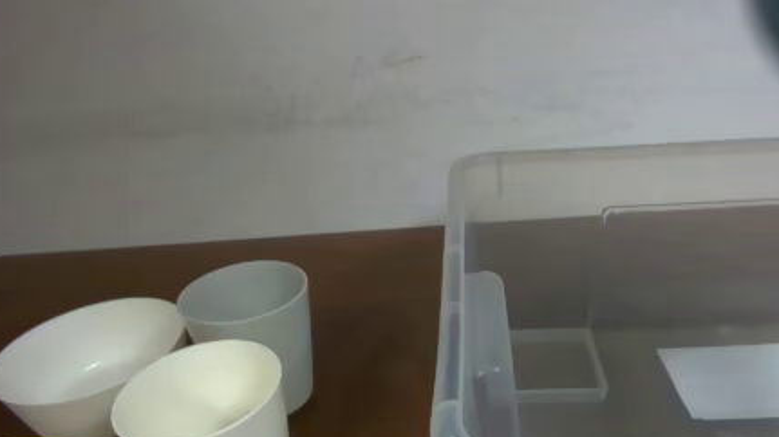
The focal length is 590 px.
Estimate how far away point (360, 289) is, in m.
0.53
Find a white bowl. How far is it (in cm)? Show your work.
Position in the image: (64, 367)
Opposite edges: (30, 428), (128, 298)
Size in the image = √((128 − 30)² + (428 − 298)²) = 163 px
Physical size ≈ 11.4 cm
Depth = focal length × physical size / size in the image = 590 × 11.4 / 163 = 41.3 cm
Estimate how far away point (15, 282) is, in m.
0.60
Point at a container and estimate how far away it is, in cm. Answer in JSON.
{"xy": [731, 302], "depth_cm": 40.2}
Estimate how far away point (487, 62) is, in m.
0.55
